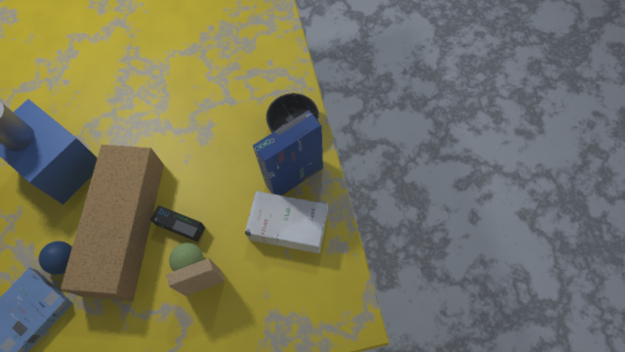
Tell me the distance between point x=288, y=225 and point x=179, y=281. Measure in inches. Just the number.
5.5
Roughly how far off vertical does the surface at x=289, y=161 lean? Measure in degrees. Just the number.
0
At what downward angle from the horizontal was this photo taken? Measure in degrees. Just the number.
67
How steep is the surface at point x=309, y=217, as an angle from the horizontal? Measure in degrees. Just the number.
0
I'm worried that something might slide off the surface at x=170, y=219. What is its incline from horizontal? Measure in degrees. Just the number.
0
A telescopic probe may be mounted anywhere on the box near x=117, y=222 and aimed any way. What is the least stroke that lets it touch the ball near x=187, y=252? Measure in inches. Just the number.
1.6
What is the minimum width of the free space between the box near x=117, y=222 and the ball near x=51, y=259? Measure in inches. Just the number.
0.5
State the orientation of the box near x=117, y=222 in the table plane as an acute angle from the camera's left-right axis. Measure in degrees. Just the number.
85
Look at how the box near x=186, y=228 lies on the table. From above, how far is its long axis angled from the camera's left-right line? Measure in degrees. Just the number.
22
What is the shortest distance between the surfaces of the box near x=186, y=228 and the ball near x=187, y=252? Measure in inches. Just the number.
0.3
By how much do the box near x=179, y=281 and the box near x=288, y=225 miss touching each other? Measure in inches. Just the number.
1.9
